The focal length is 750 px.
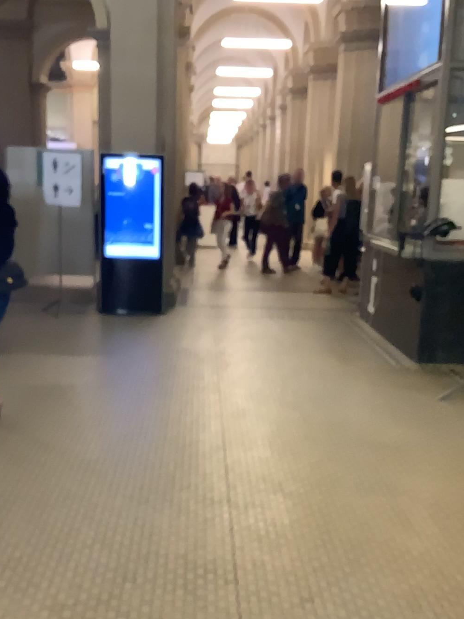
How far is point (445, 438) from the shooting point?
4.55m

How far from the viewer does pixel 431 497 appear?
12.1 feet

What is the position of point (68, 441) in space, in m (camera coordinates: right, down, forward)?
(-0.95, 0.77, 4.30)

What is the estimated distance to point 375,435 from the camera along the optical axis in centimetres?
457

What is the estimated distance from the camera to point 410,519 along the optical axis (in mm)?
3449

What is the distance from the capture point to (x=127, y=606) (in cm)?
263

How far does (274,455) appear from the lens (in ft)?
13.8

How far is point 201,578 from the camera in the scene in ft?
9.36

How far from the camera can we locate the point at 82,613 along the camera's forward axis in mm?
2573

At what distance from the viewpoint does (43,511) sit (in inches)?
133

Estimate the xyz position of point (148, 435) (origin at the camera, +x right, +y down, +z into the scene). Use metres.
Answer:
(-0.50, 0.75, 4.46)

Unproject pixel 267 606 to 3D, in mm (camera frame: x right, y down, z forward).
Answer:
(129, 1075, 2677)
